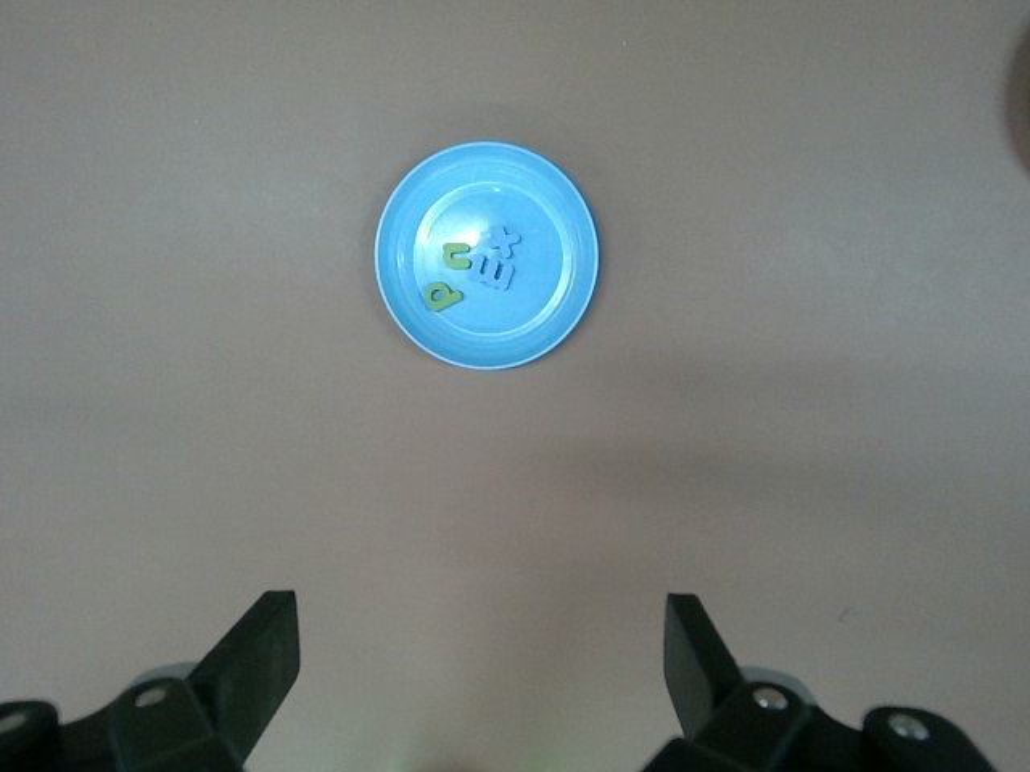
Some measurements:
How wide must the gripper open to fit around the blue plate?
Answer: 199 mm
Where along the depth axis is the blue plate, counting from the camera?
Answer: 570 mm
